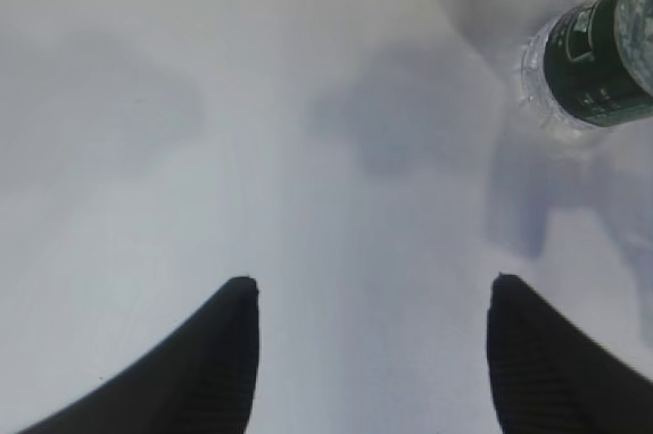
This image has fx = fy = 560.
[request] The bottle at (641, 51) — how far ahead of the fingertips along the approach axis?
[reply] 9 cm
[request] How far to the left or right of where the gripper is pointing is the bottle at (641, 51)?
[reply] right by 9 cm
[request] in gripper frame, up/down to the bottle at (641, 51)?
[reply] up by 4 cm
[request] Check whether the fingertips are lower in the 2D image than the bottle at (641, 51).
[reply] yes
